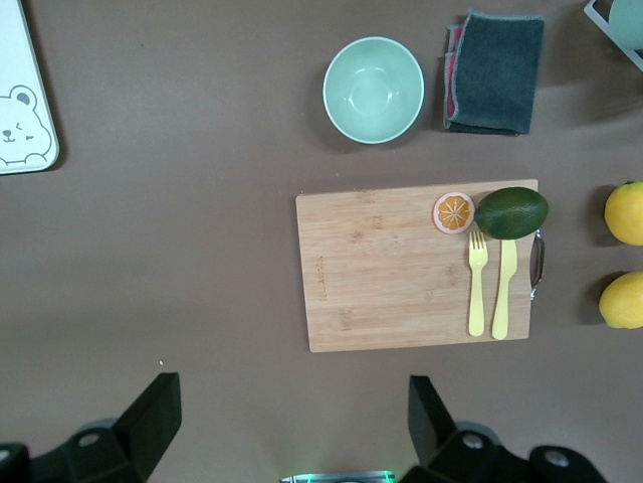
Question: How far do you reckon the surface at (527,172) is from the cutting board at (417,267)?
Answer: 19.9 centimeters

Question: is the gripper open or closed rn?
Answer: wide open

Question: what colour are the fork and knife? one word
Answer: Yellow

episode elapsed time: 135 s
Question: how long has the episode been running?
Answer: The episode has been running for 135 s.

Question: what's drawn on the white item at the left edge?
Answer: It has a line drawing of a cute bear on it.

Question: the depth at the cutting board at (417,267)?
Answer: 55.5 centimeters

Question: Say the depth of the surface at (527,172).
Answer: 53.1 centimeters

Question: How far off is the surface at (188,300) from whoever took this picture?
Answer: 58.8 centimeters

